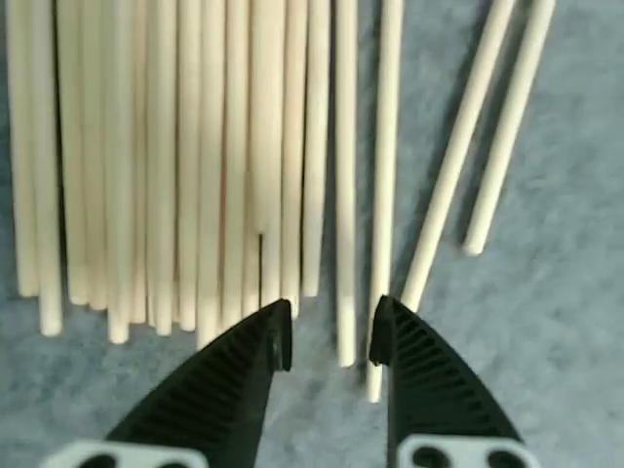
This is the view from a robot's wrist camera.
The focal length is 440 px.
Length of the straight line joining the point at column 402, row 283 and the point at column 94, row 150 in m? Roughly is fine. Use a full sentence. The 3D distance between the point at column 402, row 283 and the point at column 94, row 150 comes to 0.11 m.
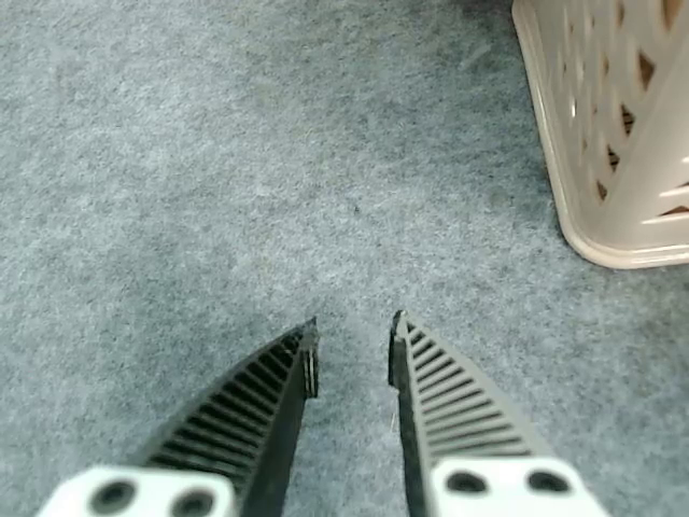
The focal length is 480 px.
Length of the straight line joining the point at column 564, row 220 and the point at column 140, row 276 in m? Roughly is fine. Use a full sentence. The 3D distance between the point at column 564, row 220 and the point at column 140, row 276 comes to 0.16 m.
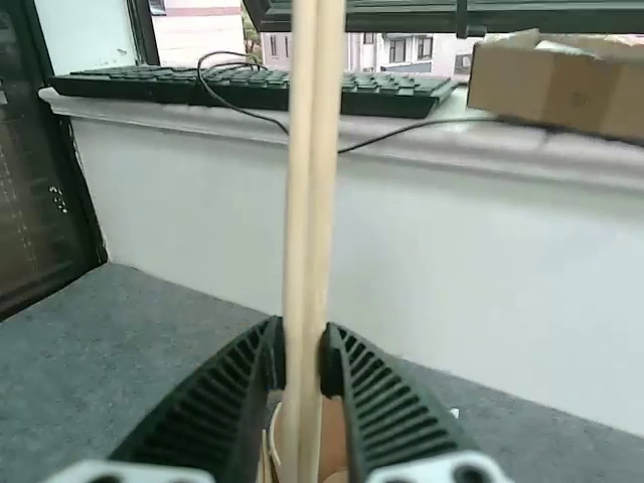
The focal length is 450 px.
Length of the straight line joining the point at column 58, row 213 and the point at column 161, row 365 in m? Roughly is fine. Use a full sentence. The 3D distance between the point at column 58, row 213 and the point at column 161, row 365 comes to 0.35 m.
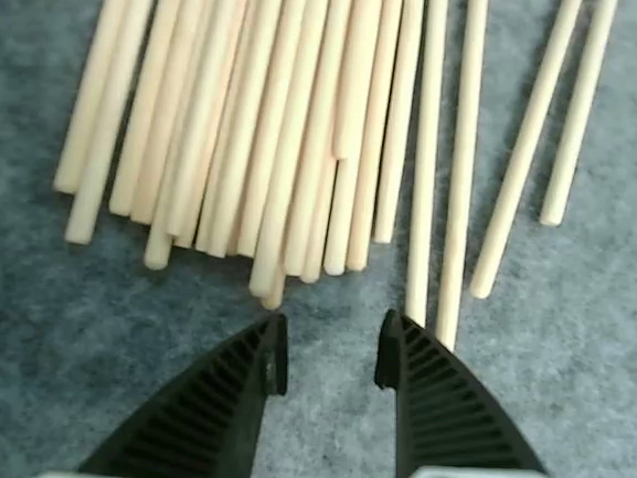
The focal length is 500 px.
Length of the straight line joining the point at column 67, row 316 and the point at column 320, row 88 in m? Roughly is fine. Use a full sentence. The 3D distance between the point at column 67, row 316 and the point at column 320, row 88 comes to 0.10 m.
